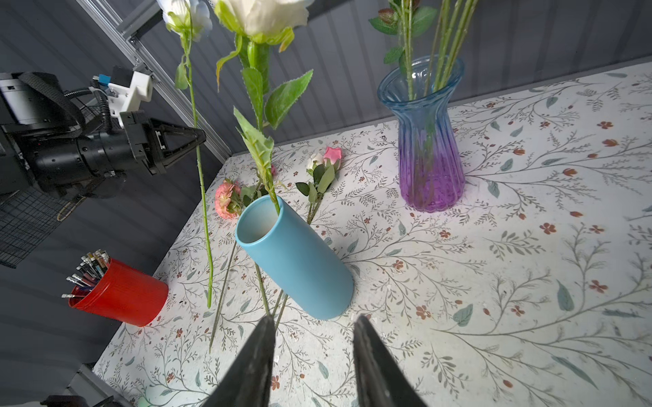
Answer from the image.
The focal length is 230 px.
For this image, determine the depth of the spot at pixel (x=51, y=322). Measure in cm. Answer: 54.6 cm
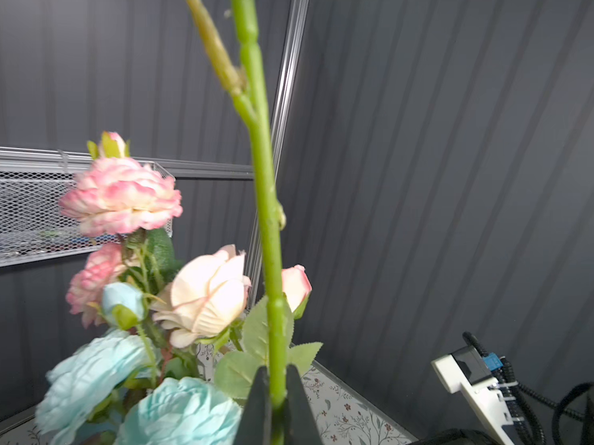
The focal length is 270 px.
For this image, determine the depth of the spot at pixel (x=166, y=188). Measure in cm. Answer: 18.7 cm
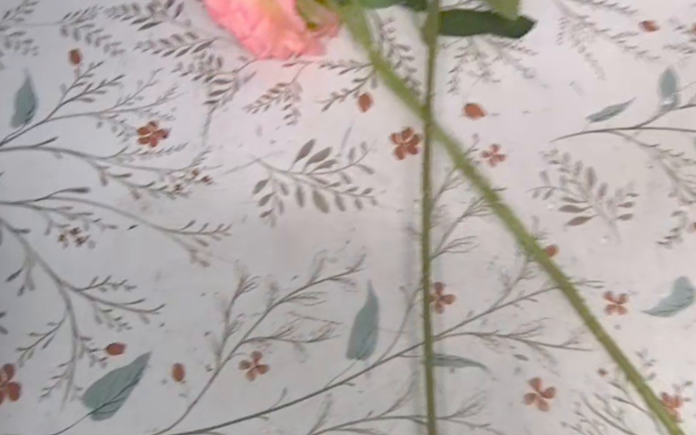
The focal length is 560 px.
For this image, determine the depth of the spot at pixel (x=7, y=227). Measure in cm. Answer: 31.7 cm
